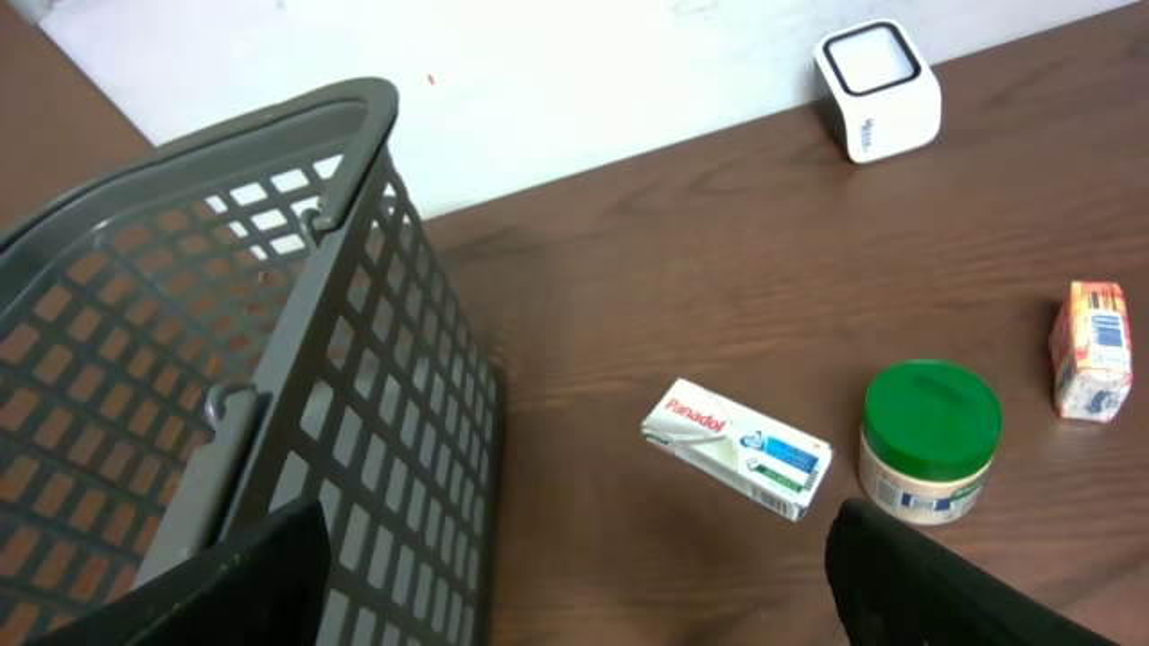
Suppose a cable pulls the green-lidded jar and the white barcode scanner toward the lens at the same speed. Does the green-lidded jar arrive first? yes
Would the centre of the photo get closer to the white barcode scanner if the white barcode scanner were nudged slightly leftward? yes
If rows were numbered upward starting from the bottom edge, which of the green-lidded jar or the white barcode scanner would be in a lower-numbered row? the green-lidded jar
